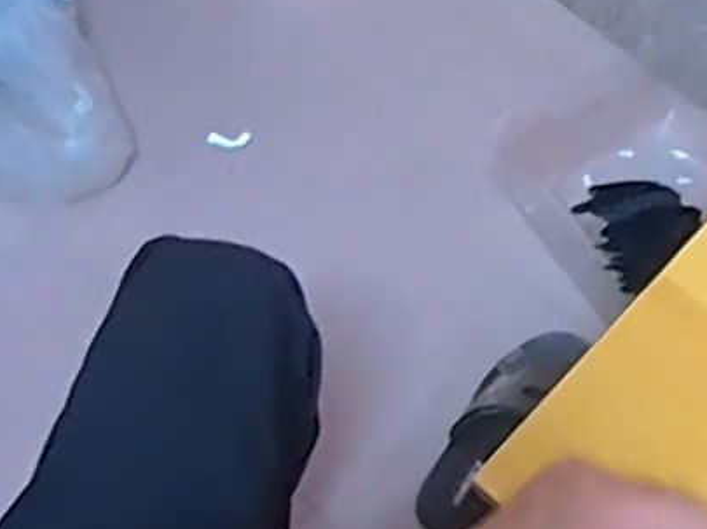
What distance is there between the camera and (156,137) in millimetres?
1224

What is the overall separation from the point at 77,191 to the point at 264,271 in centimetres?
62.8

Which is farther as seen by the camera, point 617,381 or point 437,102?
point 437,102

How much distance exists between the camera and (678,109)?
1218 millimetres

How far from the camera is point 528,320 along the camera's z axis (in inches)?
42.80

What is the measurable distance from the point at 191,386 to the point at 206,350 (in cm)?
2.4

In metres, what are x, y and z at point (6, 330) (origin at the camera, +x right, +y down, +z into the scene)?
(-0.382, 0.073, 1.162)

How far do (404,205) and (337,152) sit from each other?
0.110 meters

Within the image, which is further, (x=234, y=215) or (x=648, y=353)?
(x=234, y=215)

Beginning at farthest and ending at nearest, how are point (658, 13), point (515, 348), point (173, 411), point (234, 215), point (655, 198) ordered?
point (658, 13), point (234, 215), point (515, 348), point (655, 198), point (173, 411)

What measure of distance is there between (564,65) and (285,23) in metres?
0.376

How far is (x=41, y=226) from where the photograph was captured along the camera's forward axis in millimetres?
1169

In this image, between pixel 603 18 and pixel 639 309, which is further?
pixel 603 18

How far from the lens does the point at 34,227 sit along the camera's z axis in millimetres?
1167

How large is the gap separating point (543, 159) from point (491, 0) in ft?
0.734

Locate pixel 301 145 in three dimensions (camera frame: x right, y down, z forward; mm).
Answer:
(-62, -147, 1228)

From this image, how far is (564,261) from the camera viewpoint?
113.0cm

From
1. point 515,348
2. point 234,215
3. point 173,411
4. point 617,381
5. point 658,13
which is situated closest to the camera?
point 617,381

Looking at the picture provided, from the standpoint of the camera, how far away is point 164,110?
4.088 ft

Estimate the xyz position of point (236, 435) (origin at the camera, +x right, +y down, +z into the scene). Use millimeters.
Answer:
(-68, 102, 603)

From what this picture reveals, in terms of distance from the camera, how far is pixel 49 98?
115.6 cm

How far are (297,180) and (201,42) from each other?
0.261m

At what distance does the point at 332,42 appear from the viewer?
50.78 inches
